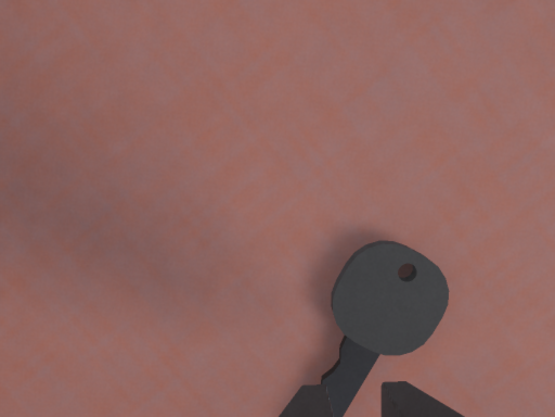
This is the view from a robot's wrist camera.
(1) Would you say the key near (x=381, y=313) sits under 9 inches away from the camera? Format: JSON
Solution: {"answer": true}
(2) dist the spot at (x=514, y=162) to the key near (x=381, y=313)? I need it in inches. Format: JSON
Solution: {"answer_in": 1.7}
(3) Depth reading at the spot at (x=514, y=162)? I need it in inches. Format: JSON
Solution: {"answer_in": 4.3}
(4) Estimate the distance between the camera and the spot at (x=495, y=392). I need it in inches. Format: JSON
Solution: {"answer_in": 4.6}
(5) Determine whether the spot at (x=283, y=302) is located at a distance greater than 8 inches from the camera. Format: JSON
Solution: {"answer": false}
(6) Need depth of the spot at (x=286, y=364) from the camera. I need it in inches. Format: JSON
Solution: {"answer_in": 4.5}
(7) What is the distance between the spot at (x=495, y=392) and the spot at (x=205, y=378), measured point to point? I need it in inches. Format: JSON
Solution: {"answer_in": 2.6}
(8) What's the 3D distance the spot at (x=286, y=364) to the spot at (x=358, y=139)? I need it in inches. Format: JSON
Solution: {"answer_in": 2.0}
